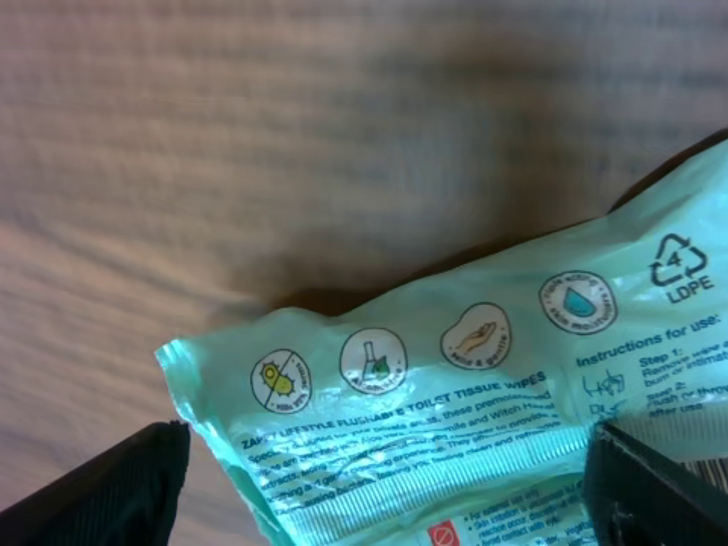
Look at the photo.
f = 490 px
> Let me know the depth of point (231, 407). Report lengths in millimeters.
98
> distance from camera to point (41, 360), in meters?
0.148
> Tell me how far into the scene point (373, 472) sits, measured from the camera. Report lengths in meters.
0.098
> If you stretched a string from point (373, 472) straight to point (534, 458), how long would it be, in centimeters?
3.1
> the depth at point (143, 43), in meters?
0.110
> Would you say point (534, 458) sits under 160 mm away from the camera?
yes
